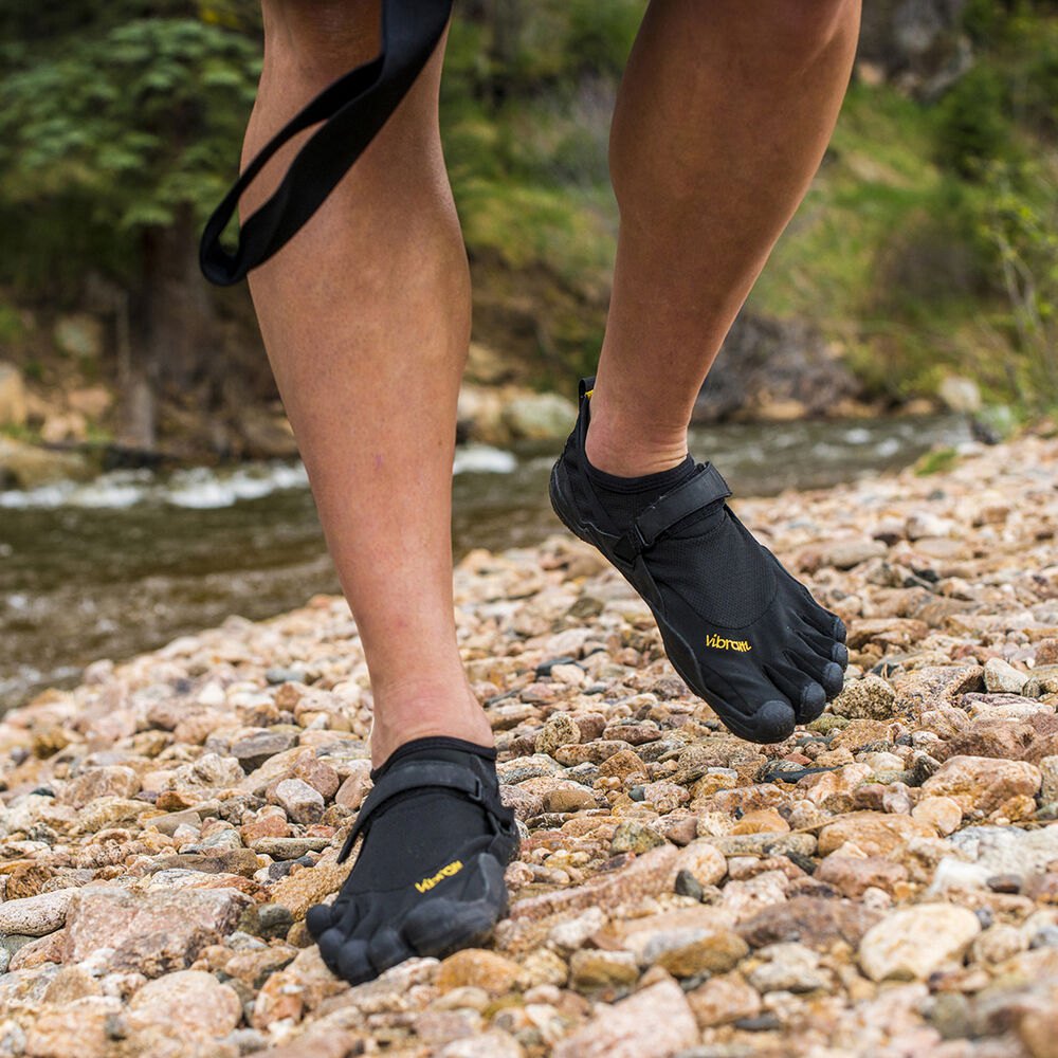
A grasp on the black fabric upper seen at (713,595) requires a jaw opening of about 9 cm.
